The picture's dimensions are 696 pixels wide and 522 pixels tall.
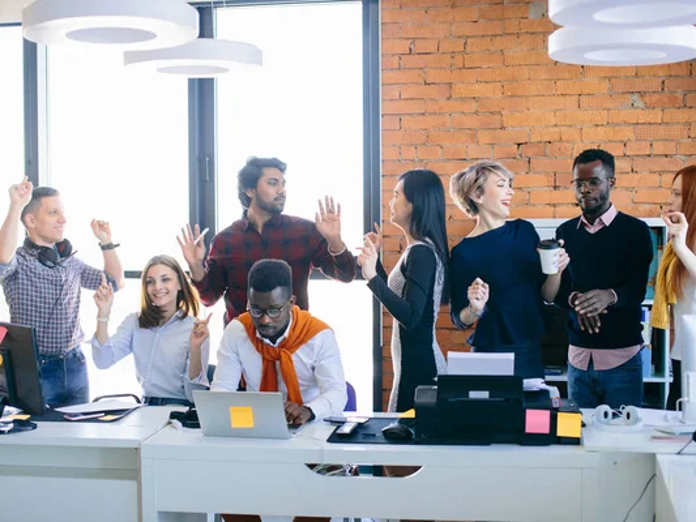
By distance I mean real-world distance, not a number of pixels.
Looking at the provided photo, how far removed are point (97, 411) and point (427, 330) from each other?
4.49ft

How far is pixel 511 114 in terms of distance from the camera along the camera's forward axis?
4.72m

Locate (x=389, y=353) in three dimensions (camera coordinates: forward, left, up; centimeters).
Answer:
(489, -24, -53)

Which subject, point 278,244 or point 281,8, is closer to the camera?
point 278,244

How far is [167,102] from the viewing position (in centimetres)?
529

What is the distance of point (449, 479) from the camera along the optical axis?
2.73 metres

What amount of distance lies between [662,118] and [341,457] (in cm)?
291

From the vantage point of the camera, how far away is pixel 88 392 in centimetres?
413

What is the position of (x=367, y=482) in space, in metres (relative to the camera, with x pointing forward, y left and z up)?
(2.74, -0.06, -0.71)

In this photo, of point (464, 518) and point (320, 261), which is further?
point (320, 261)

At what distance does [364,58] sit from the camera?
5040 mm

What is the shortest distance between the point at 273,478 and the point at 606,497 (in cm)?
108

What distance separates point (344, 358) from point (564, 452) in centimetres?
251

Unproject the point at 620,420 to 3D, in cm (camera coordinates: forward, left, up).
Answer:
(297, -95, -55)

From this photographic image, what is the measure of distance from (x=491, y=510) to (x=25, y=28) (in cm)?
207

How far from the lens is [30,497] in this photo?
2981 mm

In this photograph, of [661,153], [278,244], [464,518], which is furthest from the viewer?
[661,153]

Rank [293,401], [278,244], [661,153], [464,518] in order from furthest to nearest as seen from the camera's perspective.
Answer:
[661,153]
[278,244]
[293,401]
[464,518]

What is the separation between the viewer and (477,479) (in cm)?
272

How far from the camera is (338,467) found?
287 centimetres

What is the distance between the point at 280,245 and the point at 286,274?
68cm

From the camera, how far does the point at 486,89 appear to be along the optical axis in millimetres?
4742
